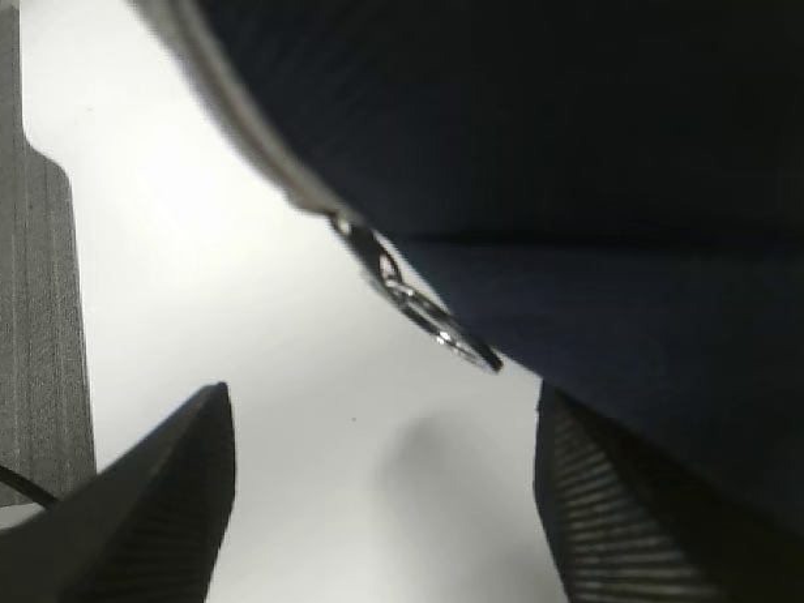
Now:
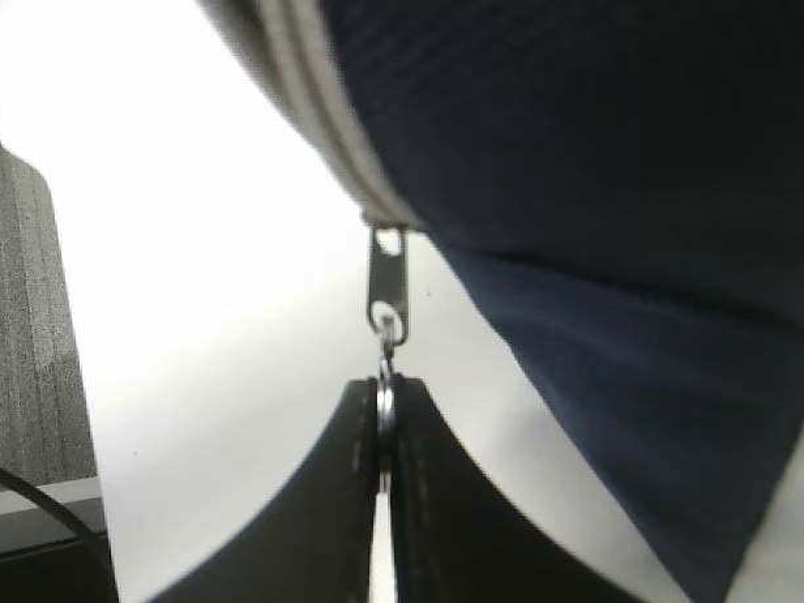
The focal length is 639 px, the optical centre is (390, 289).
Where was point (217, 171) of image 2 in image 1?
[232, 158]
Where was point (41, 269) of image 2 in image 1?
hidden
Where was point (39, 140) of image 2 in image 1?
[61, 134]
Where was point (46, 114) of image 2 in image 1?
[69, 108]
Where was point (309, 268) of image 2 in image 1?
[322, 254]
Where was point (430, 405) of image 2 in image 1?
on the gripper
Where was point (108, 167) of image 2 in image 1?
[126, 158]
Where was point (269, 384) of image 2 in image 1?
[275, 377]
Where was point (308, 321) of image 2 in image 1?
[318, 310]
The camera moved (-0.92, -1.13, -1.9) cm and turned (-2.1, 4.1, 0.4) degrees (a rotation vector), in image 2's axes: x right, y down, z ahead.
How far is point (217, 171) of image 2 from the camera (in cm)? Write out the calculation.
Same point in image 1: (232, 158)
Lens distortion: small
With the camera's turn undone = (232, 158) rotated by (2.1, -4.1, -0.4) degrees = (180, 132)
Disparity in y = 132 - 171 = -39 px
Pixels from centre = 132 - 289 = -157 px
Depth = (focal length * move down - pixels from centre * move ahead) / disparity = (639 * (-1.13) - (-157) * (-1.9)) / (-39) = (-722.07 - 298.3) / (-39) = -1020.37 / (-39) = 26.2 cm
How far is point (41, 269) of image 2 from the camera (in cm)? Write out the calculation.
Same point in image 1: hidden, so can't triangulate
Depth: about 137.6 cm
